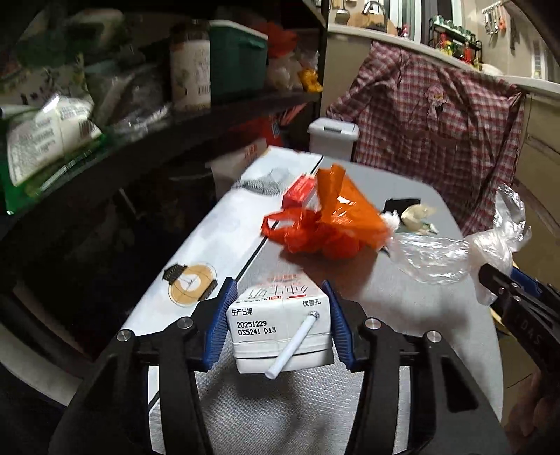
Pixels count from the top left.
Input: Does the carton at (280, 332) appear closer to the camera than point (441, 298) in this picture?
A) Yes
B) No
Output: A) Yes
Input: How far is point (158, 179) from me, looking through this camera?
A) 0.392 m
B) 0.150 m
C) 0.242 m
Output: A) 0.392 m
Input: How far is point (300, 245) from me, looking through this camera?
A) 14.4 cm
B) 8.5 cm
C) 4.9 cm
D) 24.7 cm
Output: D) 24.7 cm
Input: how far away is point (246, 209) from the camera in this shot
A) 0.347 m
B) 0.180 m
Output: A) 0.347 m
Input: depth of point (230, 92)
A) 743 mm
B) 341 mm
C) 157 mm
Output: B) 341 mm
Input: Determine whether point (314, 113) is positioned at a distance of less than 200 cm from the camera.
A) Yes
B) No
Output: A) Yes
